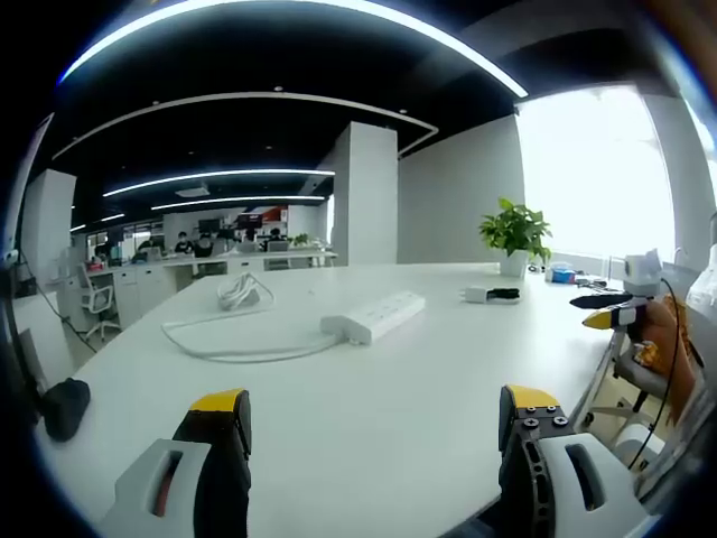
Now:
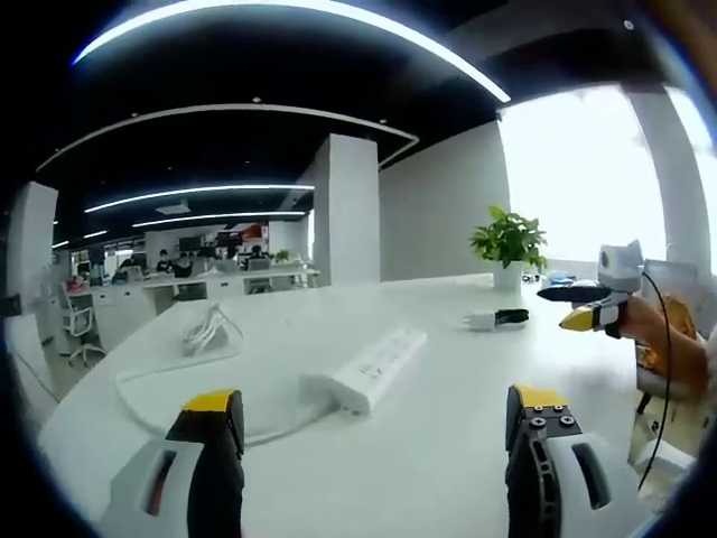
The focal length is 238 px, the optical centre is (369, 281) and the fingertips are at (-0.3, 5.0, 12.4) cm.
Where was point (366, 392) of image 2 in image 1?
[370, 327]
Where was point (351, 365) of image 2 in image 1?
[360, 311]
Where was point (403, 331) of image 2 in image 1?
[406, 295]
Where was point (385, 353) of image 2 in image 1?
[389, 307]
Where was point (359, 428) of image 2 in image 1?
[362, 351]
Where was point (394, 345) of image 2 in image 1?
[397, 303]
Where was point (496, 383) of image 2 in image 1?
[487, 344]
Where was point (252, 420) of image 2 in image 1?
[281, 344]
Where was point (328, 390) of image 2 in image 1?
[341, 327]
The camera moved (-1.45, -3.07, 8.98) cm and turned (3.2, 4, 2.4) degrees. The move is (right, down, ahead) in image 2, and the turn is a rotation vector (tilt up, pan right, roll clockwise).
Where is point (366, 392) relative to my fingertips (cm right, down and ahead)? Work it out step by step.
Same point in image 1: (370, 327)
Lens distortion: too large to triangulate
Estimated depth ~ 21.6 cm
Right of the camera ~ -0.3 cm
Down from the camera ~ 10.9 cm
Offset = (right, down, depth) - fingertips = (-0.3, 10.9, 21.6) - (-0.3, 5.0, 12.4) = (0.0, 5.9, 9.2) cm
Is that point where the fingertips would close? no
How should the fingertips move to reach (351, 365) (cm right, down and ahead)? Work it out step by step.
Same point in image 1: (360, 311)
Lens distortion: too large to triangulate
Estimated depth ~ 25.7 cm
Right of the camera ~ -2.1 cm
Down from the camera ~ 9.5 cm
Offset = (right, down, depth) - fingertips = (-2.1, 9.5, 25.7) - (-0.3, 5.0, 12.4) = (-1.8, 4.5, 13.3) cm
Is that point where the fingertips would close? no
